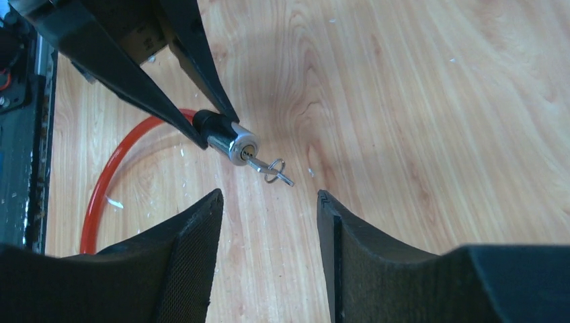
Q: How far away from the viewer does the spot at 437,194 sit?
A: Maybe 23.9 cm.
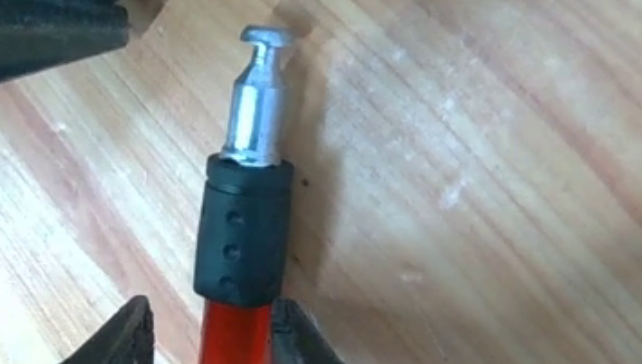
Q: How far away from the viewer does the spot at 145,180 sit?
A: Maybe 16.4 cm.
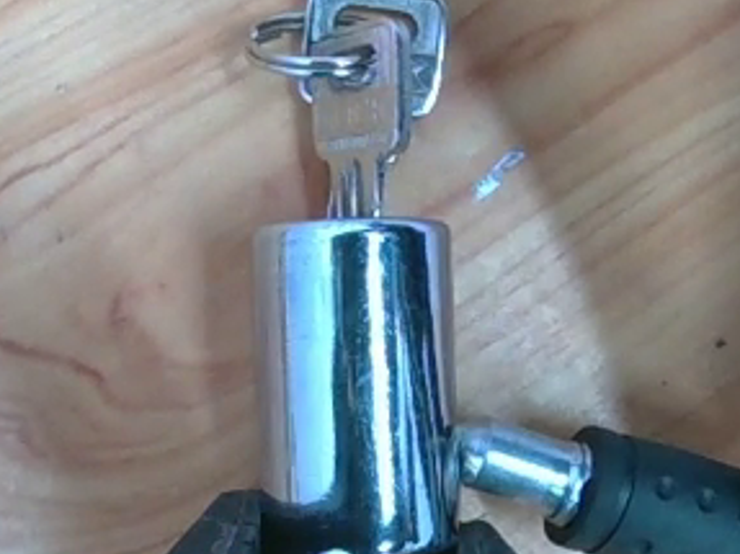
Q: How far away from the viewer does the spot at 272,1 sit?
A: Maybe 15.2 cm.
